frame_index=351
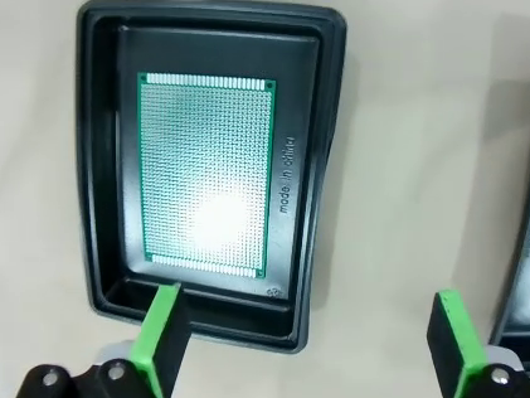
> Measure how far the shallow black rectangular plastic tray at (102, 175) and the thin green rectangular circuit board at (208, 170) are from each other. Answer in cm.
6.3
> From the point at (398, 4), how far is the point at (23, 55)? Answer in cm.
23.3
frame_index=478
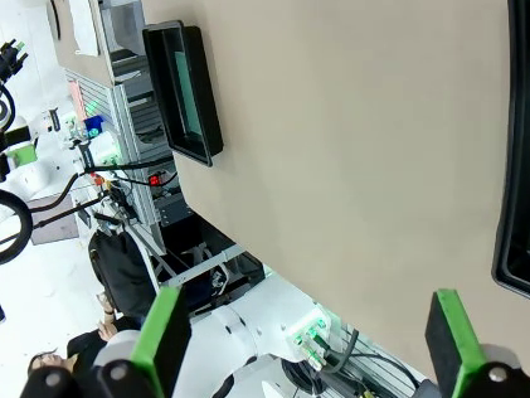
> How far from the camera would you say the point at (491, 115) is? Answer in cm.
25.4
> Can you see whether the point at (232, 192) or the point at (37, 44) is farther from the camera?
point at (37, 44)
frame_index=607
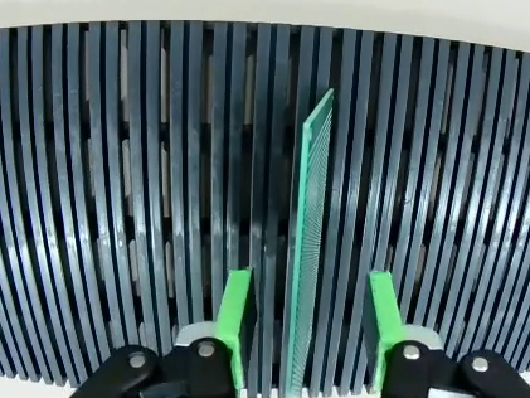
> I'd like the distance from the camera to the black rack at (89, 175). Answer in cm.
17.9
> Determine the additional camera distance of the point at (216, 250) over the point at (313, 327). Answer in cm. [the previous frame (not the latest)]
186.1
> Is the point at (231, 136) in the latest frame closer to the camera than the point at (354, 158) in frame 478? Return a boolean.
true
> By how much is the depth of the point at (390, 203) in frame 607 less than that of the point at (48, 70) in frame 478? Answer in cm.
247.7
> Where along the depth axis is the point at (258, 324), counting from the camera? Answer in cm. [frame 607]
20.8
